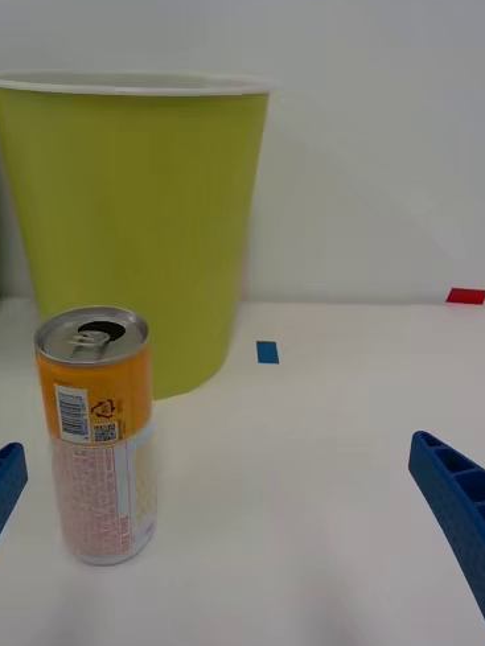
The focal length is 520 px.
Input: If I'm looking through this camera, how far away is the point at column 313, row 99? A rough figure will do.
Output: 46 cm
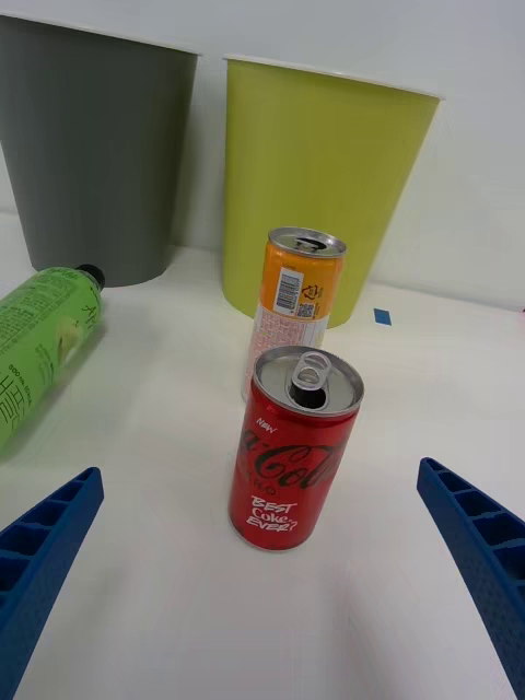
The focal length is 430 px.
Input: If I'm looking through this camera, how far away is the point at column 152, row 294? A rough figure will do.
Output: 47 cm
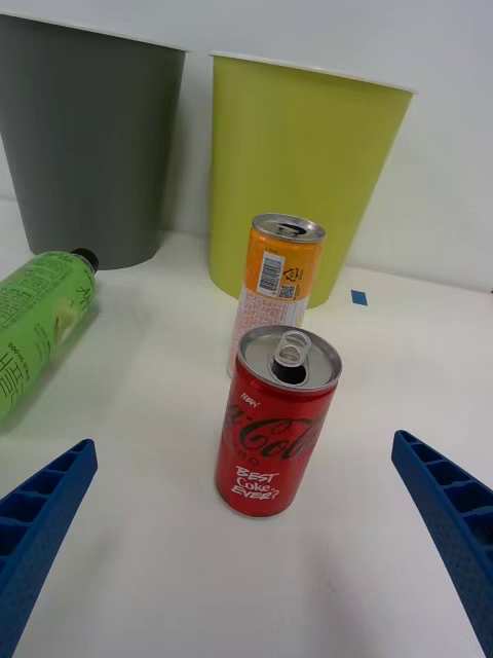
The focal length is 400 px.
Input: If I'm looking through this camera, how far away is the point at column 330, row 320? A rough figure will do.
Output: 46 cm
